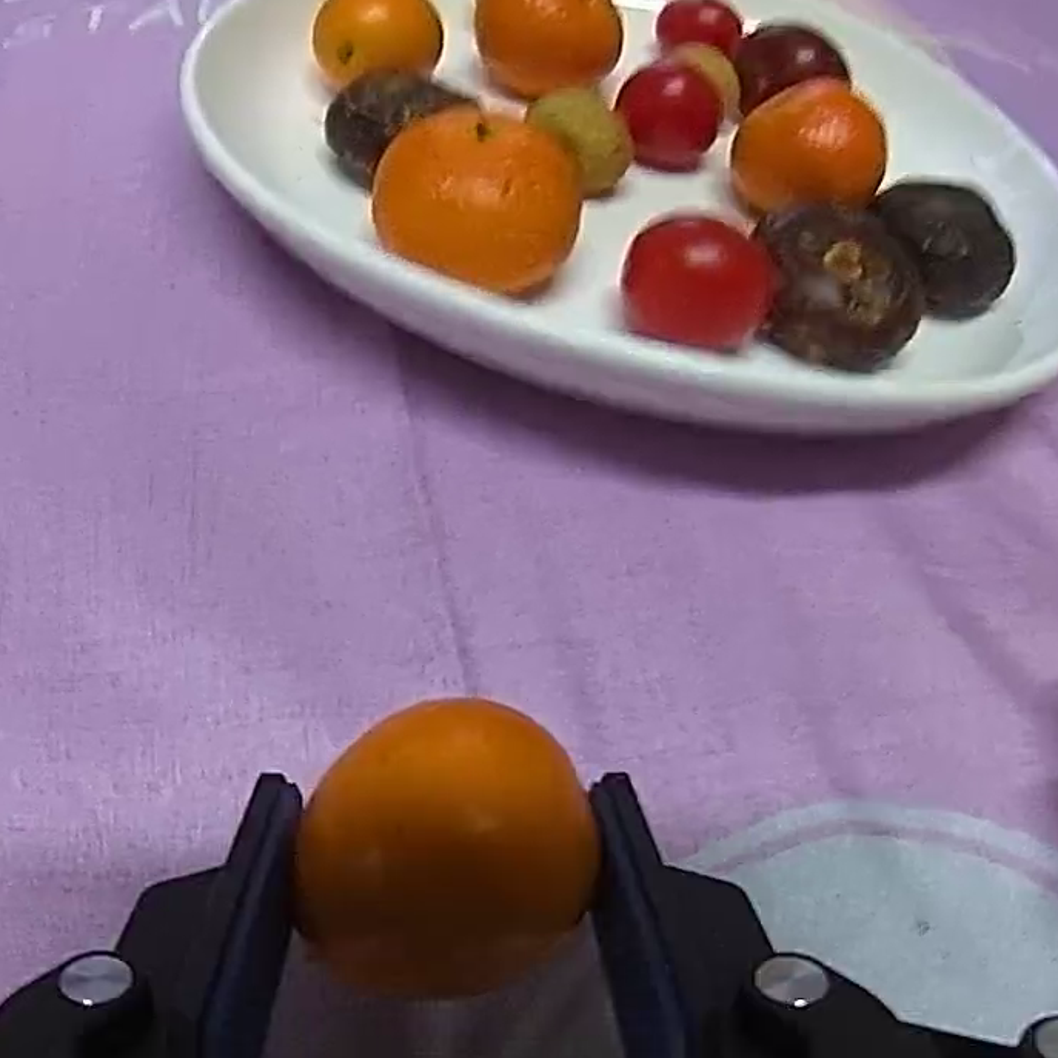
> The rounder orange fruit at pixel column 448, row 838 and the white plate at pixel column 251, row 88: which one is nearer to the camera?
the rounder orange fruit
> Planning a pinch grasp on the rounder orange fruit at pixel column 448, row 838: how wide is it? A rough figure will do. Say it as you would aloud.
three centimetres
